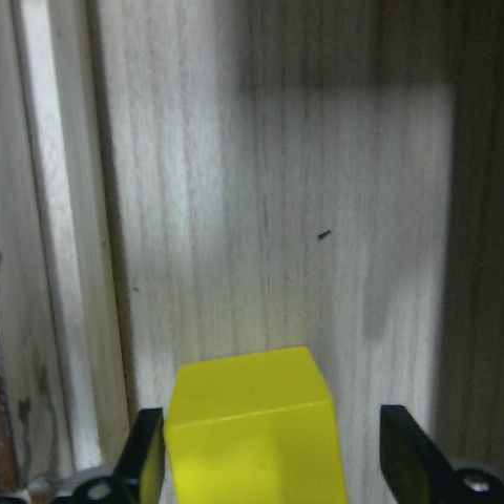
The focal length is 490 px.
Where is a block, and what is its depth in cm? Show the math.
Location: (250, 433)
Endpoints: (167, 447), (335, 423)
Size in pixels = sqrt((335 - 167)^2 + (447 - 423)^2) = 170 px
Real size: about 4.8 cm
Depth = focal length * real size / size in pixels = 490 * 4.8 / 170 = 13.8 cm
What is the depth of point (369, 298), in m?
0.183
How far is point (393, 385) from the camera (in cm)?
19.2
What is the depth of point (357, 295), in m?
0.183
